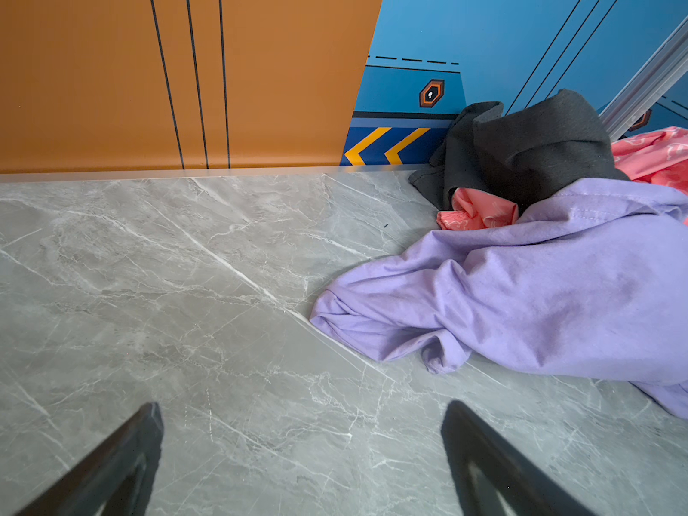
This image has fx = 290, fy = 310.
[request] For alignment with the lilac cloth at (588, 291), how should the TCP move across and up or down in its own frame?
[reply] It's 27.9 centimeters to the right and 6.9 centimeters down.
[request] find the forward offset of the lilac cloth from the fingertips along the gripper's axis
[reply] Approximately 17.2 centimeters.
